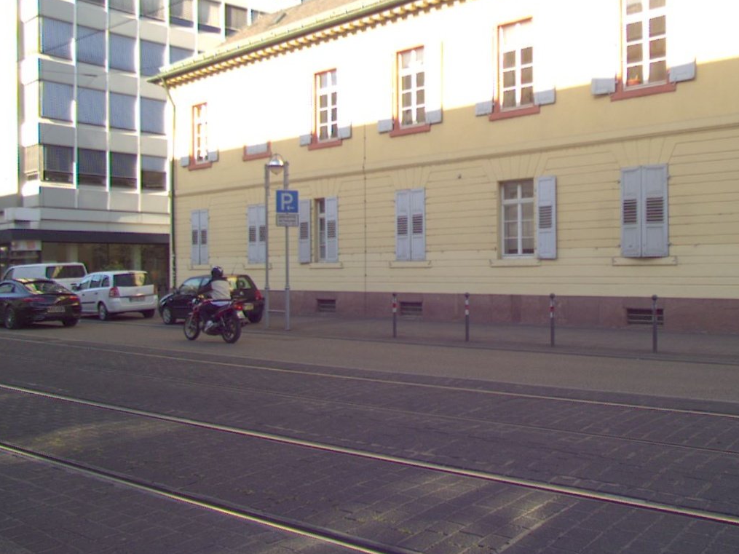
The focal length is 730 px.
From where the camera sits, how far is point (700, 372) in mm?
10274

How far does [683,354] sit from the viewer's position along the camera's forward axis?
12158 mm

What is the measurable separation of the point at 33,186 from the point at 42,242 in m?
3.87

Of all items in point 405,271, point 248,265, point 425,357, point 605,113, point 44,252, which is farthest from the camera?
point 44,252

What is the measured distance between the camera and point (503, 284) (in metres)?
18.8

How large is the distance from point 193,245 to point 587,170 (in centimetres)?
1651

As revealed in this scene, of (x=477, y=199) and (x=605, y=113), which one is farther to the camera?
(x=477, y=199)

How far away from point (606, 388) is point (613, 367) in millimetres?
2203

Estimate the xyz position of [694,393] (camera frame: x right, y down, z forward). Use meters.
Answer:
(3.85, 1.35, 8.40)

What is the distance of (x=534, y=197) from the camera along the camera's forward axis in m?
18.1

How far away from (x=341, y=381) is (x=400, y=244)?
471 inches

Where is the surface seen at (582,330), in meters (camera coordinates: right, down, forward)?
(5.05, 1.21, 16.83)

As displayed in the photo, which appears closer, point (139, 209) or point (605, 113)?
point (605, 113)

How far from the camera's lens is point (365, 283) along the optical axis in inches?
872

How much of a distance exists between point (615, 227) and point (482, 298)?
4.11 metres

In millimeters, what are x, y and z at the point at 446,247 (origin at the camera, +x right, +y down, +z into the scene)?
(2168, -814, 20016)

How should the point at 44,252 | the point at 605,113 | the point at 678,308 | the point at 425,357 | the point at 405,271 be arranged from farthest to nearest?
the point at 44,252 > the point at 405,271 > the point at 605,113 > the point at 678,308 > the point at 425,357

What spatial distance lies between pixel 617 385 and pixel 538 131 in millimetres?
10164

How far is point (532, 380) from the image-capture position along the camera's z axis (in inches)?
389

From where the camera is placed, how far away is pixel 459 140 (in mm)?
19656

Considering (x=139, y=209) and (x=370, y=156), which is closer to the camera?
(x=370, y=156)

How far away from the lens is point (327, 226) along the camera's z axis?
23314 millimetres

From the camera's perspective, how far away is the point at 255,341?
51.2 ft
